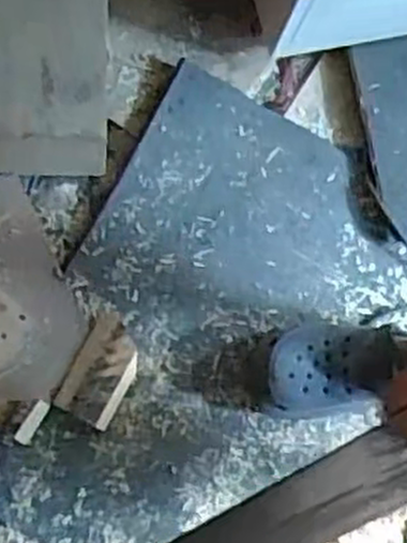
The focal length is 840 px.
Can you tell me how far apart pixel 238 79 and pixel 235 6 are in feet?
0.381

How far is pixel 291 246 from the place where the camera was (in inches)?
46.25

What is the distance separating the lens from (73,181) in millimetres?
1176

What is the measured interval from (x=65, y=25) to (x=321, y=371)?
561 millimetres

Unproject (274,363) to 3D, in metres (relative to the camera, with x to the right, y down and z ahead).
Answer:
(0.089, 0.115, 1.069)

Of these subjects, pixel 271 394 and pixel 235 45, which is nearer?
pixel 271 394

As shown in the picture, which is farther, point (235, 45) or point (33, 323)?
point (235, 45)

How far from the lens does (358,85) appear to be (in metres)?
1.214

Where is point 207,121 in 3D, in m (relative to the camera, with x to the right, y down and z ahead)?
(0.005, -0.215, 1.196)

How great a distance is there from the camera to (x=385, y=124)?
1.208 metres

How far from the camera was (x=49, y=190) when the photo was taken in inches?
46.09

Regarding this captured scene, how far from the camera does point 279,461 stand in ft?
3.654

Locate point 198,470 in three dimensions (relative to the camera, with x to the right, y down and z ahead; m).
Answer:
(-0.007, 0.255, 1.100)

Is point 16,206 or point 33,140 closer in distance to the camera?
point 33,140

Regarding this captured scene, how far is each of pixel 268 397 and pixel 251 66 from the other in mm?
481

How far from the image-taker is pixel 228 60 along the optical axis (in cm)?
123.2

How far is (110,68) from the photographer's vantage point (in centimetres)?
122.0

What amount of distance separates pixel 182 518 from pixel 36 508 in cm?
18.3

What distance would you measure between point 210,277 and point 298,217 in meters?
0.154

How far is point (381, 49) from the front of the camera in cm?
123.0

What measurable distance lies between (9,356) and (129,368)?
0.515 ft
